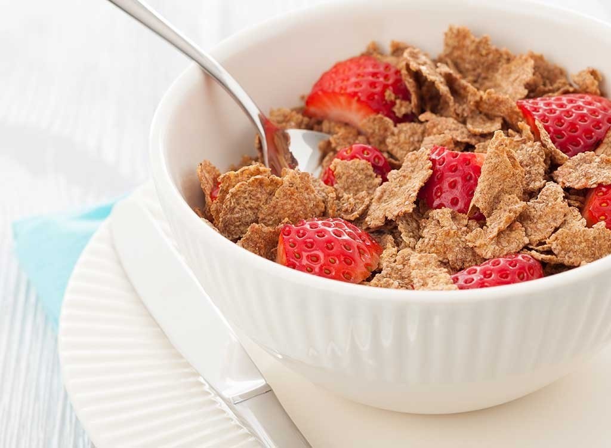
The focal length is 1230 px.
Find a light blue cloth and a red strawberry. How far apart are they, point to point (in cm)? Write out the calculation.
Light blue cloth: at (54, 250), depth ≈ 42.7 cm
Red strawberry: at (357, 91), depth ≈ 36.8 cm
Gap in the image plane ≈ 11.4 cm
Depth gap = 42.7 - 36.8 = 5.9 cm
Distance = √(gap in the image plane² + depth gap²) = √(11.4² + 5.9²) = 12.8 cm
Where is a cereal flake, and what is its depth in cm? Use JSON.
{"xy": [498, 175], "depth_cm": 31.9}
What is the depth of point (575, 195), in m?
0.326
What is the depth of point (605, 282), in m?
0.282
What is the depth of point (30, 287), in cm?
43.1
